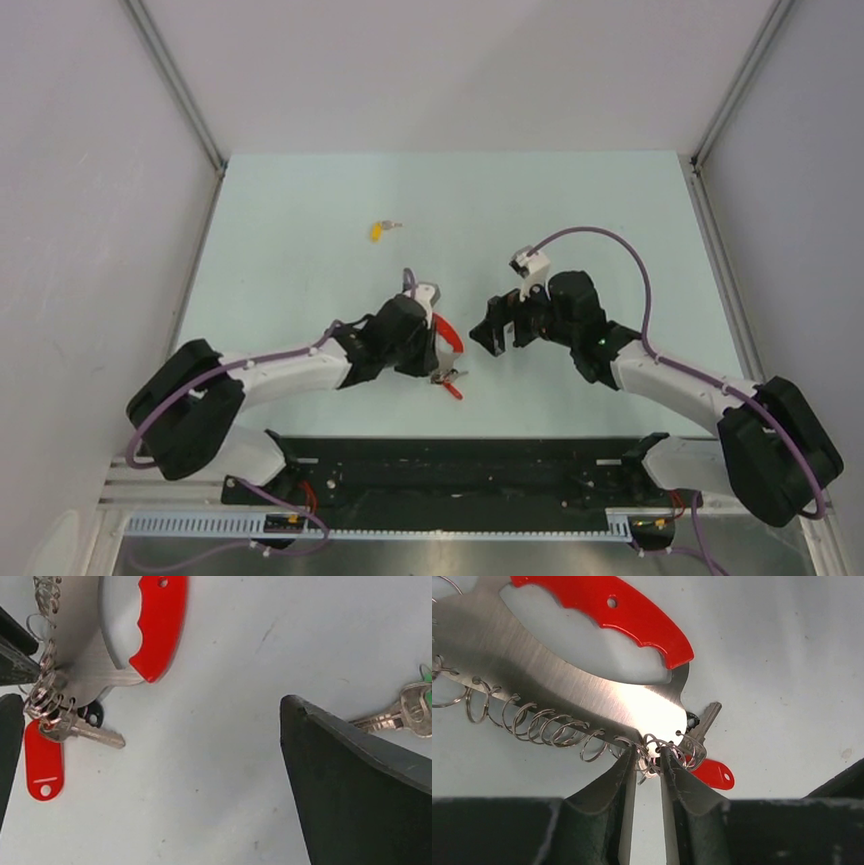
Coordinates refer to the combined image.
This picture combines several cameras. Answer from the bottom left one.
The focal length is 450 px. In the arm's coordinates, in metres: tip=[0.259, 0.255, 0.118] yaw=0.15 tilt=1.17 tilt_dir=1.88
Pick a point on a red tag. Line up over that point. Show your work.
Red tag: at (45, 762)
Where the gripper would land: (221, 729)
Gap right in the picture: about -0.109 m
Gap up in the picture: about -0.017 m
Picture right, in the arm's axes = (cos(yaw), sin(yaw)) = (cos(0.15), sin(0.15)) = (0.989, 0.149)
Picture up, in the arm's axes = (-sin(yaw), cos(yaw)) = (-0.149, 0.989)
Move = gap right * picture right + gap up * picture up = -0.109 * (0.989, 0.149) + (-0.017) * (-0.149, 0.989) = (-0.105, -0.033) m
Target = tip + move = (0.259, 0.255) + (-0.105, -0.033) = (0.154, 0.222) m
Length of the move = sqrt((-0.105)^2 + (-0.033)^2) = 0.110 m
Already lined up (within 0.02 m)? 0.110 >= 0.02, so no
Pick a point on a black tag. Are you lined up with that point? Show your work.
Black tag: at (92, 712)
Where the gripper would land: (221, 729)
Gap right in the picture: about -0.077 m
Gap up in the picture: about 0.013 m
Picture right, in the arm's axes = (cos(yaw), sin(yaw)) = (cos(0.15), sin(0.15)) = (0.989, 0.149)
Picture up, in the arm's axes = (-sin(yaw), cos(yaw)) = (-0.149, 0.989)
Move = gap right * picture right + gap up * picture up = -0.077 * (0.989, 0.149) + 0.013 * (-0.149, 0.989) = (-0.078, 0.001) m
Target = tip + move = (0.259, 0.255) + (-0.078, 0.001) = (0.181, 0.256) m
Length of the move = sqrt((-0.078)^2 + 0.001^2) = 0.078 m
Lined up (within 0.02 m)? 0.078 >= 0.02, so no
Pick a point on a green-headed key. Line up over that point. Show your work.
Green-headed key: at (422, 709)
Where the gripper would land: (221, 729)
Gap right in the picture: about 0.097 m
Gap up in the picture: about 0.005 m
Picture right, in the arm's axes = (cos(yaw), sin(yaw)) = (cos(0.15), sin(0.15)) = (0.989, 0.149)
Picture up, in the arm's axes = (-sin(yaw), cos(yaw)) = (-0.149, 0.989)
Move = gap right * picture right + gap up * picture up = 0.097 * (0.989, 0.149) + 0.005 * (-0.149, 0.989) = (0.095, 0.019) m
Target = tip + move = (0.259, 0.255) + (0.095, 0.019) = (0.354, 0.274) m
Length of the move = sqrt(0.095^2 + 0.019^2) = 0.097 m
Already lined up (within 0.02 m)? 0.097 >= 0.02, so no
